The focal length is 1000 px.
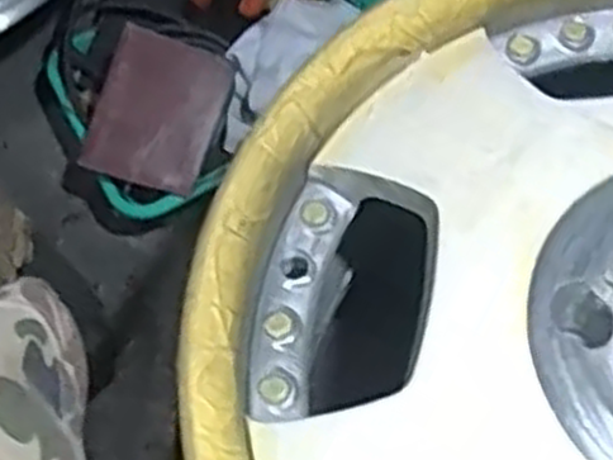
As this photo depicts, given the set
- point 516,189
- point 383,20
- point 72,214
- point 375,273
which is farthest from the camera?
point 72,214

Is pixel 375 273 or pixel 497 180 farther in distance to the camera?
pixel 375 273

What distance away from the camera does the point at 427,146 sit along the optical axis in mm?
514

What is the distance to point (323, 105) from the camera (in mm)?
527

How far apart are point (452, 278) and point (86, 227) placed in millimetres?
554

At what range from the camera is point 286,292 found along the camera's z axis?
1.668ft

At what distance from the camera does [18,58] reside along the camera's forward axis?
3.429 feet

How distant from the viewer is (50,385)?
0.456 meters

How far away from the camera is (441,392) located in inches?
17.50

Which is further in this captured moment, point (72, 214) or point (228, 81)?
point (72, 214)

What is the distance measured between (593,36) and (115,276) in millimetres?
497

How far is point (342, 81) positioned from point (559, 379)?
7.58 inches

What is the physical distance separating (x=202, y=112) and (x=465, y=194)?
387mm

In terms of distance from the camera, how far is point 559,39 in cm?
58.2

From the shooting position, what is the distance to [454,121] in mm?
524

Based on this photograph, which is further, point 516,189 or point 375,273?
point 375,273

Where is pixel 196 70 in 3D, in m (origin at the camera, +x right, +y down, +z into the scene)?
(-0.093, -0.135, 0.843)

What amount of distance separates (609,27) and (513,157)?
13.7 centimetres

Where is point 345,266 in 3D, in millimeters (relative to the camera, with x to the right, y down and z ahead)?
(24, 23, 628)

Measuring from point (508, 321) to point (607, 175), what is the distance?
0.094m

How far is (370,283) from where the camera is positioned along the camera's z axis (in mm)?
641

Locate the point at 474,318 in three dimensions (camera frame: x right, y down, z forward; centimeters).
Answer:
(7.5, 4.0, 45.4)

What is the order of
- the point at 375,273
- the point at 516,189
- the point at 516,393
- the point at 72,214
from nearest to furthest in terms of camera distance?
the point at 516,393 < the point at 516,189 < the point at 375,273 < the point at 72,214
